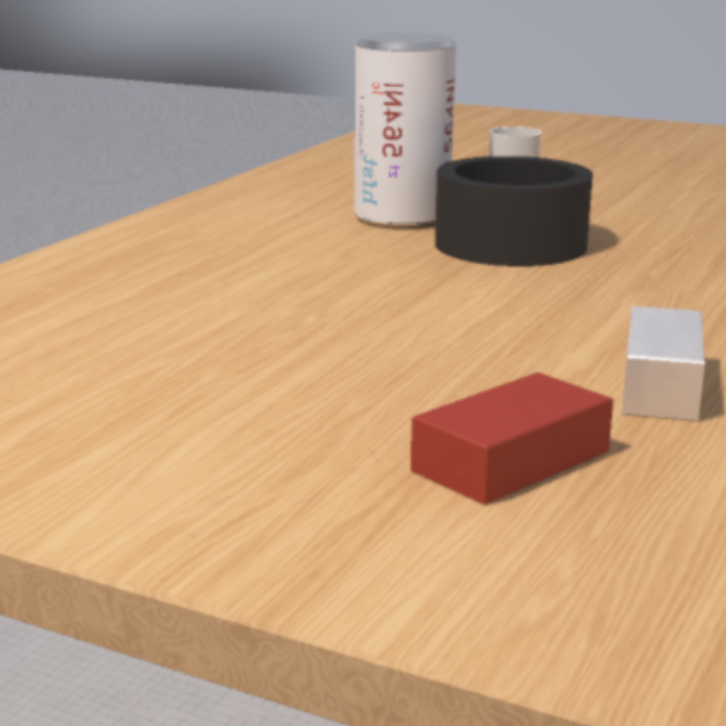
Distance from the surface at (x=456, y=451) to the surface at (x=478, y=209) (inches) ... 13 in
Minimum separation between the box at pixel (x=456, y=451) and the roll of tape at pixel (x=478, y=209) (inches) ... 10 in
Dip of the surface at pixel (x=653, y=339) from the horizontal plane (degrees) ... 0 deg
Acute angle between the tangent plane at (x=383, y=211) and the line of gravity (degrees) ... 0 deg
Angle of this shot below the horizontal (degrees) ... 21 deg
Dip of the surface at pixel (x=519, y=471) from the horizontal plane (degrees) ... 90 deg
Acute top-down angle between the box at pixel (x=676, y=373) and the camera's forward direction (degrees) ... 12 deg
